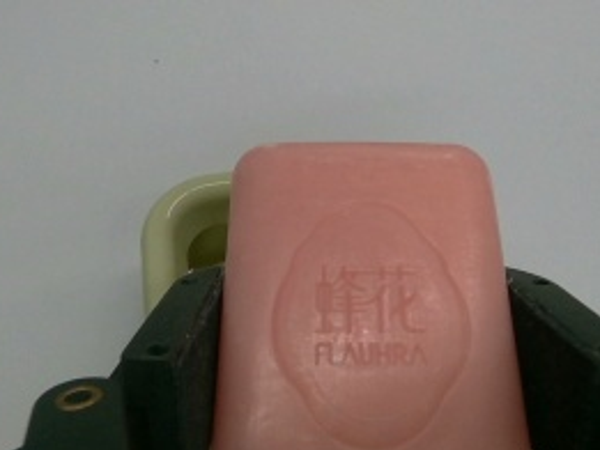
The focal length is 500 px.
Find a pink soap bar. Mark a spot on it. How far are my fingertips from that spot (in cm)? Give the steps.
Where the fingertips would meet: pixel (348, 308), depth ≈ 11.4 cm
Pink soap bar: pixel (371, 444), depth ≈ 6.8 cm
Forward = object depth − fingertip depth = 6.8 − 11.4 = -4.6 cm
Right of the fingertips ≈ -0.1 cm
Down from the fingertips ≈ 1.5 cm
Straight-line distance = √(forward² + right² + down²) = √((-4.6)² + (-0.1)² + 1.5²) = 4.8 cm
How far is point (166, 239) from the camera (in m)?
0.13
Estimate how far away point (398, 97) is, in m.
0.20
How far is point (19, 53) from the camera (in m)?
0.21
